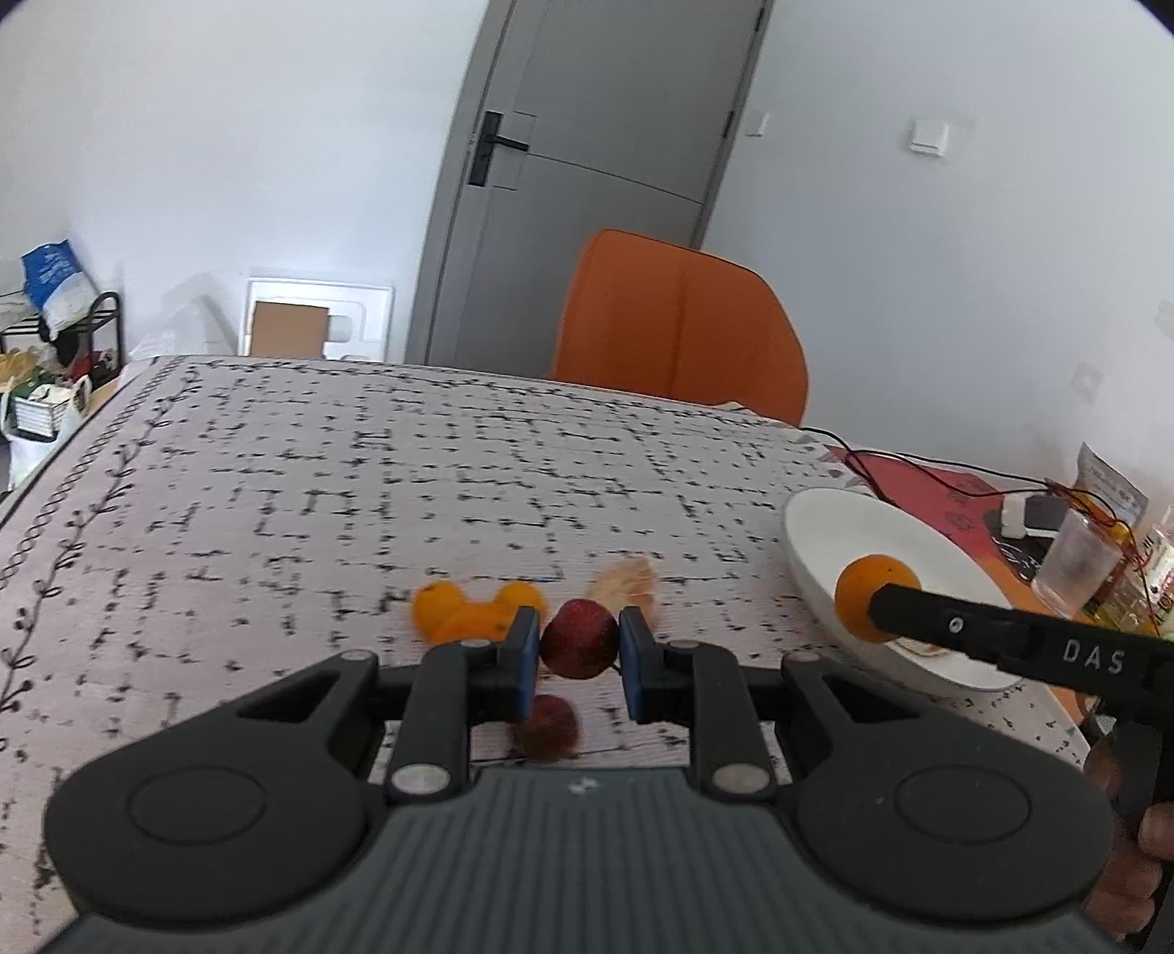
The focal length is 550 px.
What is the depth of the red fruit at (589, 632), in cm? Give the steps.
True span: about 2.1 cm
Endpoints: (557, 674), (607, 609)
Span in pixels = sqrt((607 - 557)^2 + (674 - 609)^2) = 82 px
Distance from the camera = focal length * true span / span in pixels = 550 * 2.1 / 82 = 14.1 cm
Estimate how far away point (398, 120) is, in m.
1.224
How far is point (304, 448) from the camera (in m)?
0.312
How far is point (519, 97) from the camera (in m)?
1.278
